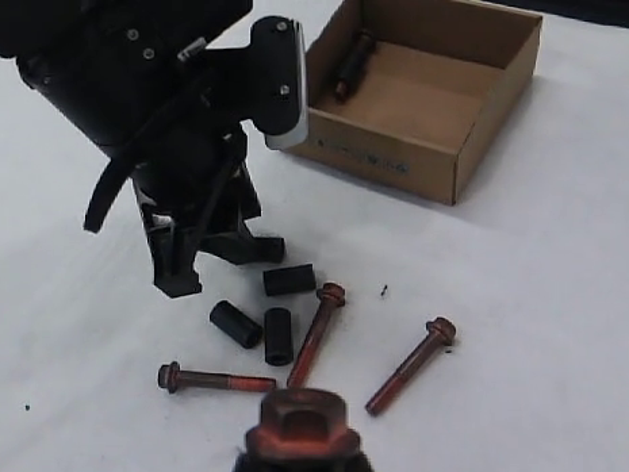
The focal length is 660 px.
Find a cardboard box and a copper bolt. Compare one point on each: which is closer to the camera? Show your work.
Cardboard box: at (451, 64), depth ≈ 53.2 cm
Copper bolt: at (443, 332), depth ≈ 40.2 cm
Comparison: 40.2 < 53.2
Closer: copper bolt
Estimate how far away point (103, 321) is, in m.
0.456
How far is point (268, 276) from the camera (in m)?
0.439
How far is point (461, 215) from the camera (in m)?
0.458
